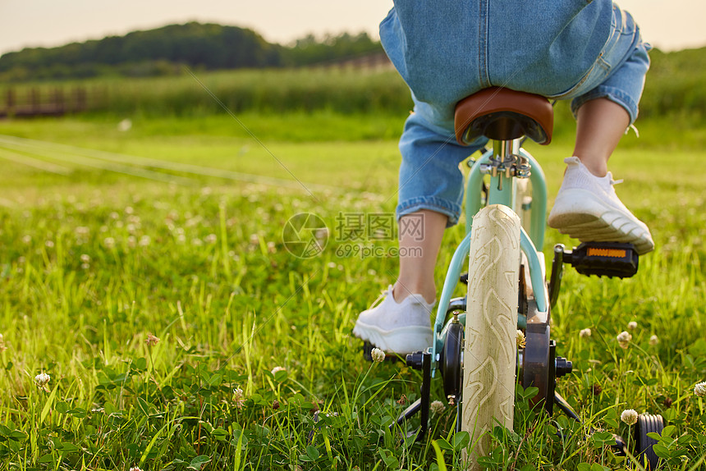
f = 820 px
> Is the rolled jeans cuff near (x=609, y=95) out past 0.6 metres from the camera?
yep
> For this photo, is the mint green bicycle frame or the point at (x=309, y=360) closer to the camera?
the mint green bicycle frame
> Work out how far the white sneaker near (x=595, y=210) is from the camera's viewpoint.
0.985 metres
